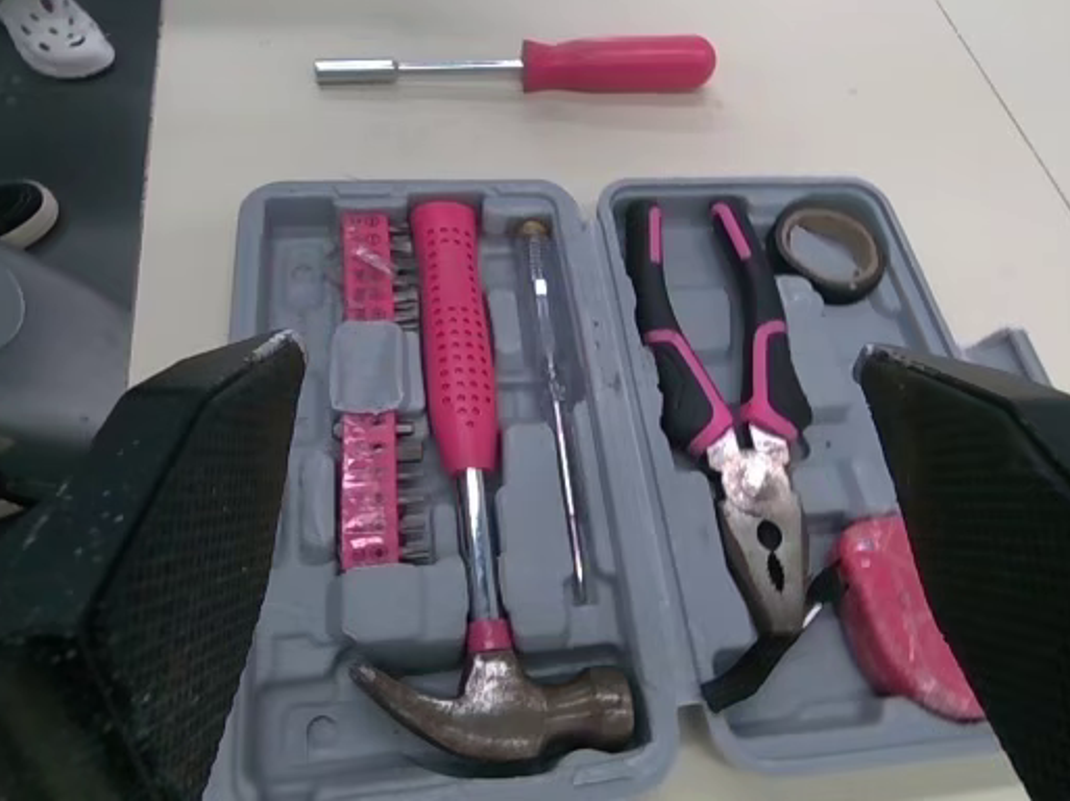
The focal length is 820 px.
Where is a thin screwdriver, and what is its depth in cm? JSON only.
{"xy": [535, 236], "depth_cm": 29.4}
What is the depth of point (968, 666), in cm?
7.9
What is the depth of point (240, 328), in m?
0.263
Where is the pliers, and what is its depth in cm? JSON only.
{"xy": [762, 528], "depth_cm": 24.8}
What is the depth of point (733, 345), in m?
0.285
